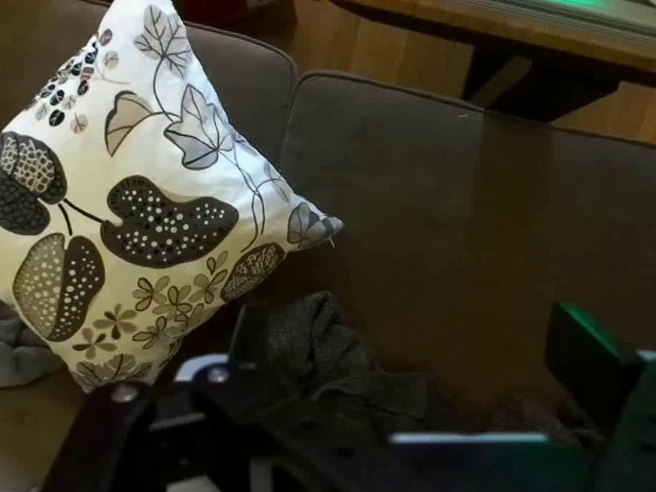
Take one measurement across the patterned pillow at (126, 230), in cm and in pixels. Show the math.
Physical size ≈ 35.0 cm
Opposite edges: (30, 105), (199, 324)
Size in pixels = √((199 − 30)² + (324 − 105)²) = 277 px
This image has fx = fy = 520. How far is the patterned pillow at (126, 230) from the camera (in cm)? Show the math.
Depth = focal length × physical size / size in pixels = 520 × 35.0 / 277 = 65.7 cm
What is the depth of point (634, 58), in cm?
50.6
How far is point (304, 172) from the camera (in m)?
0.80
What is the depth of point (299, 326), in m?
0.74
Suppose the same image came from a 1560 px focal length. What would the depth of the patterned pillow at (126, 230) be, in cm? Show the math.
Depth = focal length × physical size / size in pixels = 1560 × 35.0 / 277 = 197.1 cm
